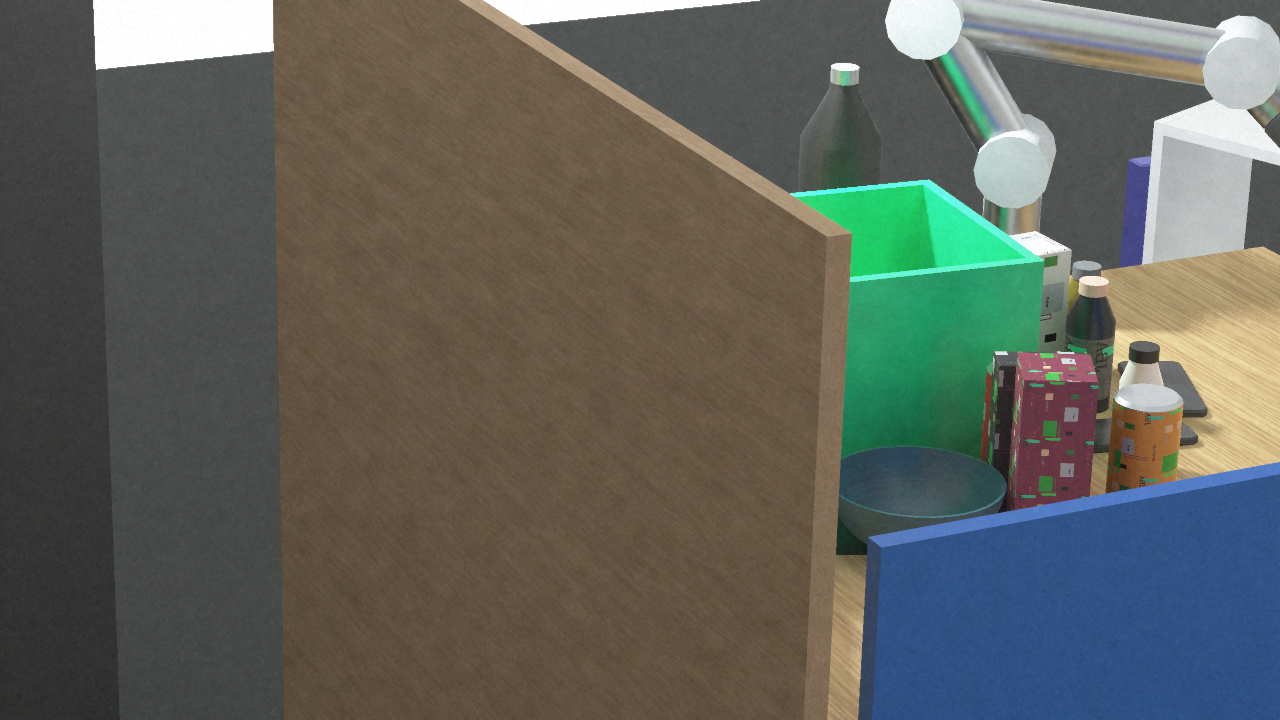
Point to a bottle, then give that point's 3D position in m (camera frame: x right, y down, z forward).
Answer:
[1093,332], at (0.465, -0.028, 3.380)

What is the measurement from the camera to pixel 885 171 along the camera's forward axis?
23.188 ft

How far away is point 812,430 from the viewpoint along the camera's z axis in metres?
2.339

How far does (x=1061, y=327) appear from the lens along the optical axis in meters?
3.432

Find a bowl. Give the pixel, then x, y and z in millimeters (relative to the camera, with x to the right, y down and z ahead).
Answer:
(914, 489), at (262, 124, 3152)

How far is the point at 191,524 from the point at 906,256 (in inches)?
84.27

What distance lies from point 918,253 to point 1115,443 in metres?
0.380

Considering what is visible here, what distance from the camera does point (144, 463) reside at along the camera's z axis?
550.6 centimetres

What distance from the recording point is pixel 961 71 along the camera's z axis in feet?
11.684

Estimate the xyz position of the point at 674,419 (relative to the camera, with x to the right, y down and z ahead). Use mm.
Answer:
(27, 46, 2547)

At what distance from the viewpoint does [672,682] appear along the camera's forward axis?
8.594ft

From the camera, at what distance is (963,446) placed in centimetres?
323.3

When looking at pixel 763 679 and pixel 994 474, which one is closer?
pixel 763 679

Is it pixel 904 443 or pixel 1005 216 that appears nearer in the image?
pixel 904 443

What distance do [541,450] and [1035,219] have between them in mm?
998

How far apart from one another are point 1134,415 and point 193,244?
12.065 feet

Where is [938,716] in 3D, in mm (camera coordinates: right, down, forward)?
(224, 267, 2471)

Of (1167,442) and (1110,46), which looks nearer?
(1167,442)

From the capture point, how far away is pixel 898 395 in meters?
3.185
